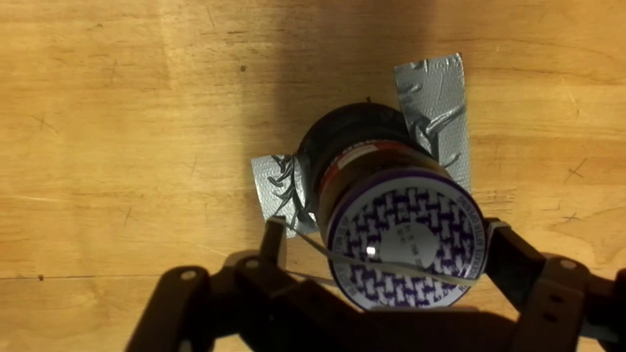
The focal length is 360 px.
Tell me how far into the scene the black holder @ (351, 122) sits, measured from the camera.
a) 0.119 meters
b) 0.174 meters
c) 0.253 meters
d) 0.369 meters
c) 0.253 meters
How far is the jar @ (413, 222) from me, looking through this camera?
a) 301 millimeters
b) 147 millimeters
b) 147 millimeters
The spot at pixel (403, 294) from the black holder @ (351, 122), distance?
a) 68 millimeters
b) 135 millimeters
b) 135 millimeters
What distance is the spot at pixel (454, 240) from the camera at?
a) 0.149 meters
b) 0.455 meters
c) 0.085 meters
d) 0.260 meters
a) 0.149 meters
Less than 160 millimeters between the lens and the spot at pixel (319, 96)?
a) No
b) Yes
a) No
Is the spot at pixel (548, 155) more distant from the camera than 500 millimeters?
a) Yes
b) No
b) No
